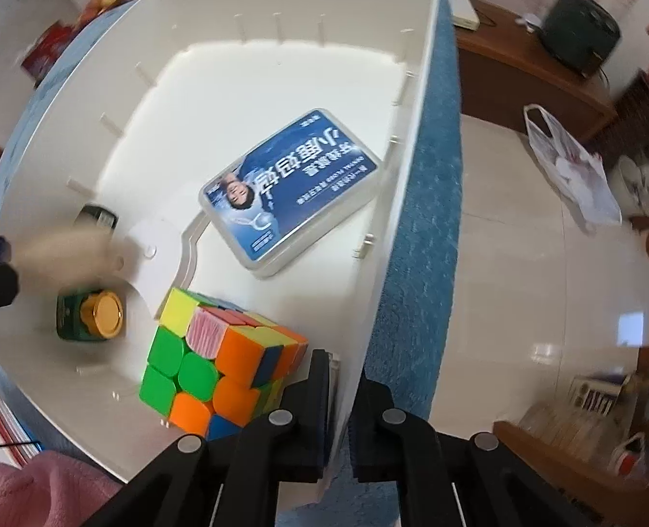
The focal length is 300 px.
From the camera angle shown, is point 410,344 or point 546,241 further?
point 546,241

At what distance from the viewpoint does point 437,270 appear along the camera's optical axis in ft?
0.552

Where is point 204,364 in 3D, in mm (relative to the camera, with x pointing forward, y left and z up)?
(106, 48, -39)

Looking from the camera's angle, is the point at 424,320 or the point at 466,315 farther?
the point at 466,315

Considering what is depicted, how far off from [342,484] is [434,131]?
24.1 cm

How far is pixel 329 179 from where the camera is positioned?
14.5 cm

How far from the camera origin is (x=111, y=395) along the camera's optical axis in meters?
0.134

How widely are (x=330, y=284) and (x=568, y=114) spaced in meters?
1.140

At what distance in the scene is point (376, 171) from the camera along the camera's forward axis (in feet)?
0.479

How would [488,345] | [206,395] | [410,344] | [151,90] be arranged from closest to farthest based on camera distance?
[206,395]
[410,344]
[151,90]
[488,345]

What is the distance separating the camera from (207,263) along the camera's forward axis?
6.86 inches

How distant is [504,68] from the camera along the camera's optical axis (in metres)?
0.642

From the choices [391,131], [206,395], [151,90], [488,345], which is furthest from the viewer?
[488,345]

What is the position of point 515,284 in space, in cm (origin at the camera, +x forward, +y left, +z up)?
(81.0, -61.0, -5.8)

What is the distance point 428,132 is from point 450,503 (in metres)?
0.209

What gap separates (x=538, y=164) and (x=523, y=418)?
0.934 meters

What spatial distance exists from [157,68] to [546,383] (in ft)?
3.958

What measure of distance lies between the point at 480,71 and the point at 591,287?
880mm

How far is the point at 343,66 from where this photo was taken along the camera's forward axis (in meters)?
0.202

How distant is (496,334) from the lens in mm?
782

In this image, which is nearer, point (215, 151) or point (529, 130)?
point (215, 151)

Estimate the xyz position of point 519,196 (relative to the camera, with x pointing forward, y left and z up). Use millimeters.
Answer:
(867, -681, 249)

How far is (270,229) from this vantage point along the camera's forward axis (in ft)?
0.468
